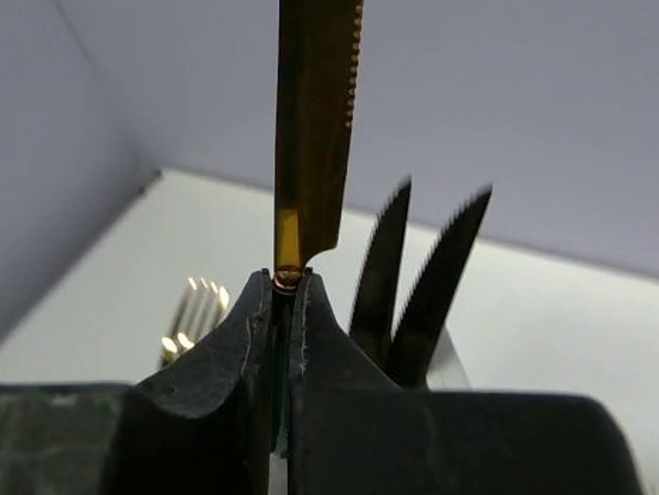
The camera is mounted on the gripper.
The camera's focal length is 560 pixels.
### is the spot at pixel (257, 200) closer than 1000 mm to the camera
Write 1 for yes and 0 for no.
1

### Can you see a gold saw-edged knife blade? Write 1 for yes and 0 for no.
1

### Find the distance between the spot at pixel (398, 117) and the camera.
About 391 mm

